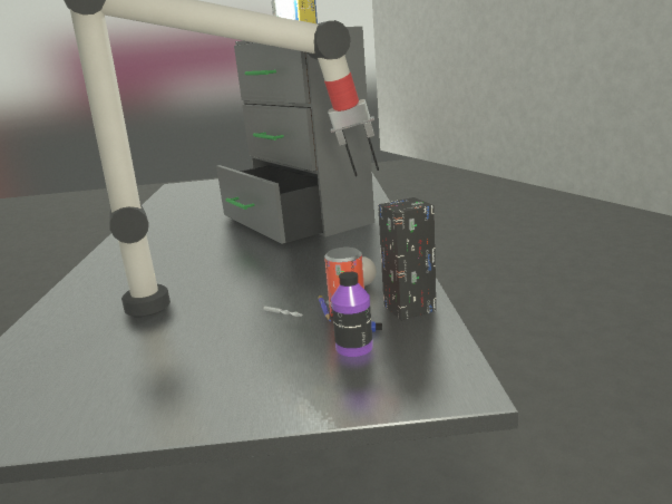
what is distance of the box seen at 408,257 to the camera Answer: ~0.922 metres
How far away does the bottle seen at 351,317 sit from the point where this was shot? Answer: ~0.833 metres
Which of the spot at pixel 147,321 and the spot at pixel 303,146 is at the greater distance from the camera? Answer: the spot at pixel 303,146
Looking at this photo, what's the depth of the spot at pixel 105,96? Answer: ~0.934 metres
which one closer to camera, the spot at pixel 156,294 or the spot at pixel 467,437? Answer: the spot at pixel 156,294
What is the distance between the camera and the spot at pixel 307,221? Answer: ~1.401 metres
What's the spatial distance between the bottle seen at 351,317 and the spot at pixel 303,146? Answer: ~0.666 metres
I'd like the distance from the camera to the spot at pixel 575,288. Answer: ~2.450 metres
